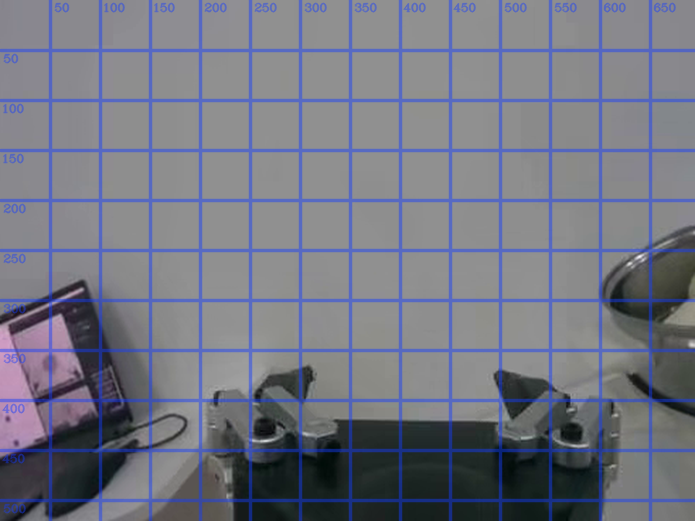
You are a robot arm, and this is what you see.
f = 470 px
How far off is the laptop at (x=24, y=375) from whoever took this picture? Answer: roughly 90.3 cm
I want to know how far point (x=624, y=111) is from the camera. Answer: roughly 63.1 cm
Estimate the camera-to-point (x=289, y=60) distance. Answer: roughly 74.4 cm
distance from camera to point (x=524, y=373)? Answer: roughly 70.8 cm
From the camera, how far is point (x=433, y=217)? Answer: roughly 71.6 cm
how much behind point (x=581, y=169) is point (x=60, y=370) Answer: roughly 22.3 cm
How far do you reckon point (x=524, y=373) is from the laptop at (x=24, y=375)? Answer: roughly 89.4 cm
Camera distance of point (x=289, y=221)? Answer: roughly 77.6 cm
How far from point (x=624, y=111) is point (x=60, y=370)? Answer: roughly 102.9 cm
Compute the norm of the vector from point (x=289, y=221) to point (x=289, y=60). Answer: roughly 25.2 cm
